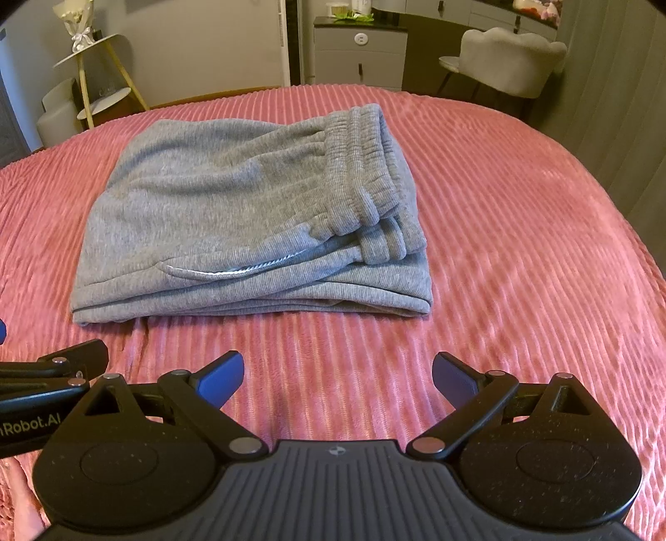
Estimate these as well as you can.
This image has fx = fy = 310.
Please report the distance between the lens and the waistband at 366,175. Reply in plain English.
The waistband at 366,175 sits about 0.22 m away.
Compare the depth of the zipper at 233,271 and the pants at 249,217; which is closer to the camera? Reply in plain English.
It's the zipper.
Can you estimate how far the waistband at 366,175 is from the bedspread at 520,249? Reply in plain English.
roughly 0.20 m
